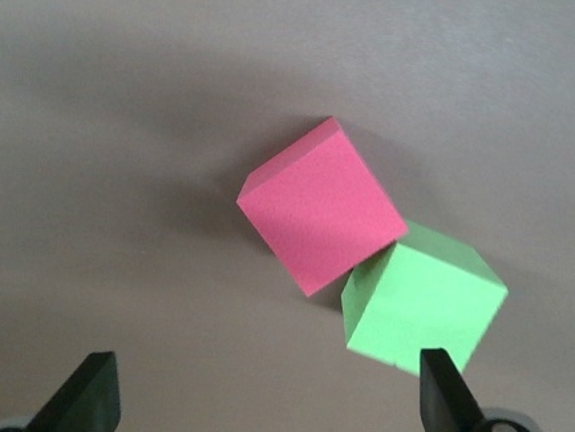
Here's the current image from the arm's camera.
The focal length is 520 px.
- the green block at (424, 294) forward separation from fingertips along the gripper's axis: 7cm
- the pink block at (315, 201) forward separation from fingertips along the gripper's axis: 7cm
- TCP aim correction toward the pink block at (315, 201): Right: 2cm, up: 4cm
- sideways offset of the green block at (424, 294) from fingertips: Right: 7cm
